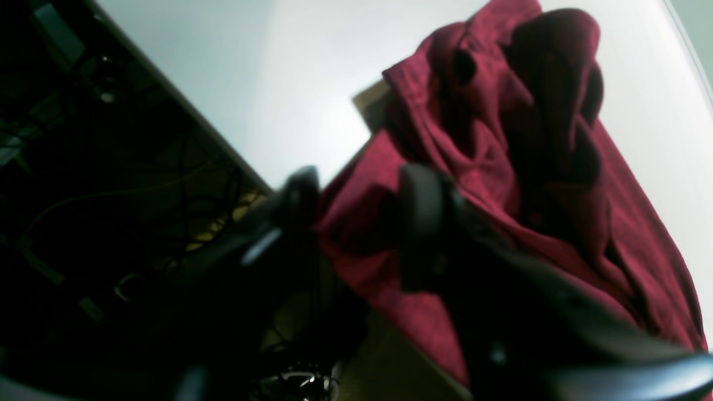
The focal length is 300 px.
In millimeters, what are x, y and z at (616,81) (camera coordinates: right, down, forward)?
(254, -122, 299)

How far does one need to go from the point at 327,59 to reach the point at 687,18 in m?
0.683

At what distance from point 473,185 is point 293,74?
9.9cm

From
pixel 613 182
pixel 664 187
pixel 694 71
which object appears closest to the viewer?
pixel 613 182

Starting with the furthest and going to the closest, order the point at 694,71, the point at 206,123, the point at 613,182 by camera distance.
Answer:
the point at 694,71 → the point at 613,182 → the point at 206,123

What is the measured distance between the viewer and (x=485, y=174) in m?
0.155

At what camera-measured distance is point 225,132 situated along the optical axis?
0.113 metres

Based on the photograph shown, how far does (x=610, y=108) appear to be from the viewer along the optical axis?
27.9 centimetres

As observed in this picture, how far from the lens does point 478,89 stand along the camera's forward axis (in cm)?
14.6

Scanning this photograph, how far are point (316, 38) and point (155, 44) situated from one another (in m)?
0.067

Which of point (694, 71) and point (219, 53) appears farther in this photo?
point (694, 71)

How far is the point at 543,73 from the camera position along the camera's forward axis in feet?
0.532

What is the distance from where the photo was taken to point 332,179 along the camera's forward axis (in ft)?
0.423

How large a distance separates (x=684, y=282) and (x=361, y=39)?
306 mm

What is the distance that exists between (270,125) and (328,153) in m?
0.026

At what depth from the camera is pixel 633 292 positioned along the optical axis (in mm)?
181

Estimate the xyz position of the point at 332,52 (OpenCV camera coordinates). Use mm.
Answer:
(-15, -73, 145)

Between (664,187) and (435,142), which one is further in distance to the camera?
(664,187)

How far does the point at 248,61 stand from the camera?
124mm

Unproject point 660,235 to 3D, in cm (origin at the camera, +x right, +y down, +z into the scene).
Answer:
(23.2, 2.5, 23.3)

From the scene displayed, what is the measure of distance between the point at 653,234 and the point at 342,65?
0.262 meters

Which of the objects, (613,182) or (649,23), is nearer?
(613,182)

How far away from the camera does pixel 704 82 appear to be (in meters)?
0.470
